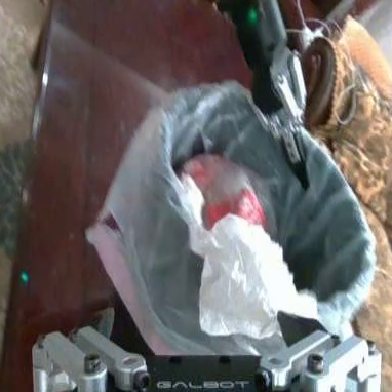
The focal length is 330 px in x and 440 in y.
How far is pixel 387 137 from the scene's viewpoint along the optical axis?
1.803 m

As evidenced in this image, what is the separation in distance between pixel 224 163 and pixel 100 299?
1.008 feet

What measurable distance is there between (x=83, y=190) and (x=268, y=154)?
14.72 inches

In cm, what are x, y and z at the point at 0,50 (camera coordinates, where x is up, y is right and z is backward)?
(42.0, -75.3, -124.1)

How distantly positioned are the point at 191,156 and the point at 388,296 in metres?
1.437

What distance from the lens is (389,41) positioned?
2522 mm

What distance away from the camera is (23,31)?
135.4cm

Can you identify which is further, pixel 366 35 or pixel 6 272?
pixel 366 35

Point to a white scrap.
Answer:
(238, 276)

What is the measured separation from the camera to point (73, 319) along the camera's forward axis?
50.0 cm

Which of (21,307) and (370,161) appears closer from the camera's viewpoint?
(21,307)

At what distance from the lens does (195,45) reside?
113.0cm

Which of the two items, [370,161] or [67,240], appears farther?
[370,161]

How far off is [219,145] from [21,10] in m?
1.398

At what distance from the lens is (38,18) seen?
143.2cm

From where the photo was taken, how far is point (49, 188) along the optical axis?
1.846 feet

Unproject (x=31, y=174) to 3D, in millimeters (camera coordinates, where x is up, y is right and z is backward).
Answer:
(28, -280, -549)

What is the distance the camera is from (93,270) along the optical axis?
1.824ft

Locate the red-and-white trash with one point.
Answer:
(228,198)
